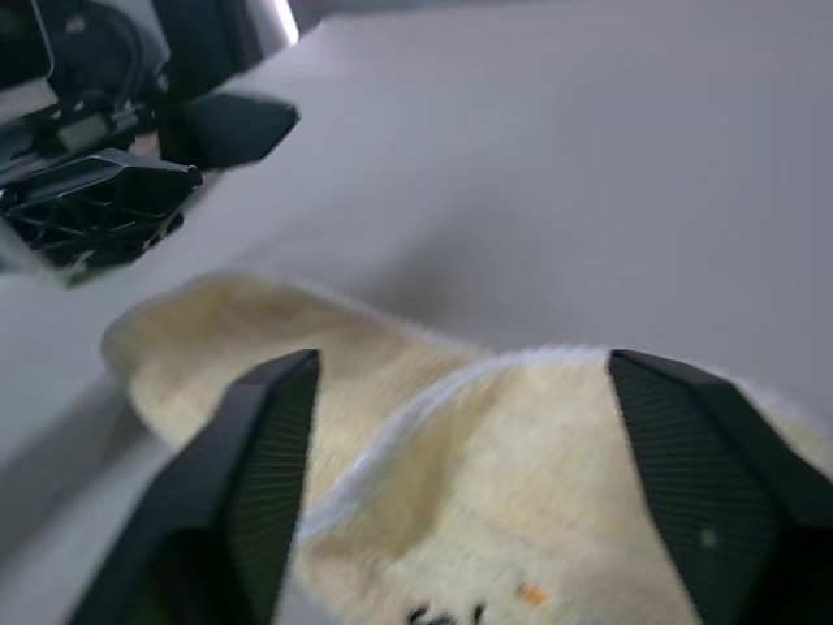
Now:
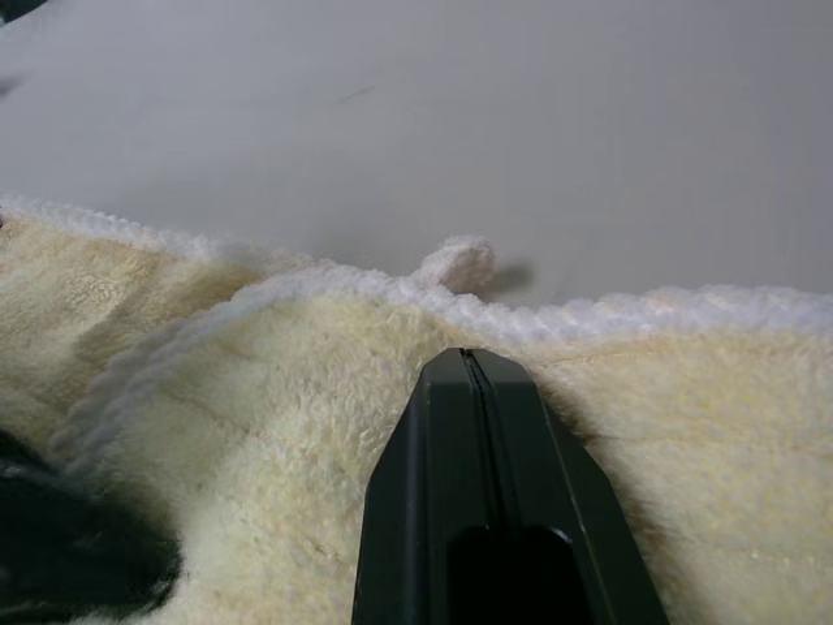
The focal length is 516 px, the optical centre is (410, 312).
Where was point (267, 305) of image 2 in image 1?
[490, 376]
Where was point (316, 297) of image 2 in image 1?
[520, 375]
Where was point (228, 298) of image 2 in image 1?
[458, 365]
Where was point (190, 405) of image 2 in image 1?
[452, 429]
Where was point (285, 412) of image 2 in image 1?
[509, 438]
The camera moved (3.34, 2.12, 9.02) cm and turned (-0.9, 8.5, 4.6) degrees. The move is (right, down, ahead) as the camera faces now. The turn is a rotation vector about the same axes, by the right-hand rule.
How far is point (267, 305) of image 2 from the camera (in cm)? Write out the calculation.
Match in image 1: (490, 376)
Lens distortion: small
Without the rotation = (490, 376) rotated by (0.9, -8.5, -4.6) degrees = (417, 364)
Shift in x = 417 - 267 = 150 px
Pixels from centre = 417 - 410 = 7 px
Depth = (focal length × move right - pixels from centre × move ahead) / shift = (516 × 3.34 - 7 × 9.02) / 150 = (1723.44 - 63.14) / 150 = 1660.3 / 150 = 11.1 cm
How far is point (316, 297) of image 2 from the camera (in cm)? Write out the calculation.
Match in image 1: (520, 375)
Lens distortion: small
Without the rotation = (520, 375) rotated by (0.9, -8.5, -4.6) degrees = (446, 360)
Shift in x = 446 - 316 = 130 px
Pixels from centre = 446 - 410 = 36 px
Depth = (focal length × move right - pixels from centre × move ahead) / shift = (516 × 3.34 - 36 × 9.02) / 130 = (1723.44 - 324.72) / 130 = 1398.72 / 130 = 10.8 cm
